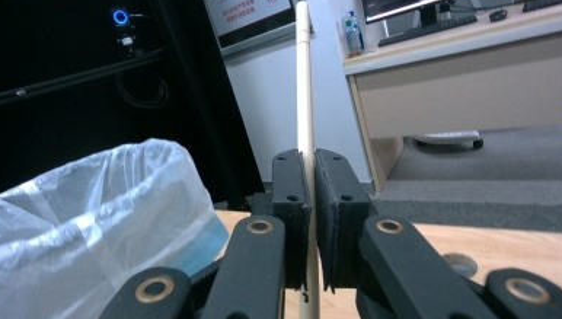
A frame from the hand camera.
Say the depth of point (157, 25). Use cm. Estimated at 151.4 cm.
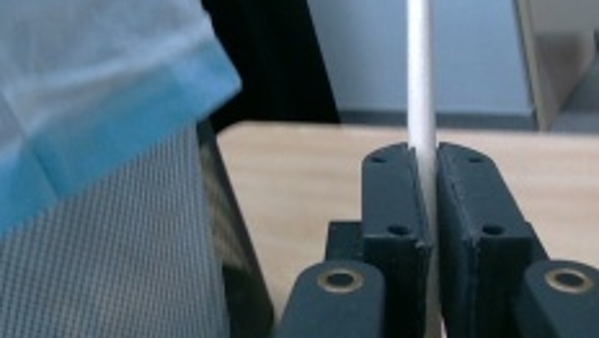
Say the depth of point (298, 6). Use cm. Estimated at 171.4 cm.
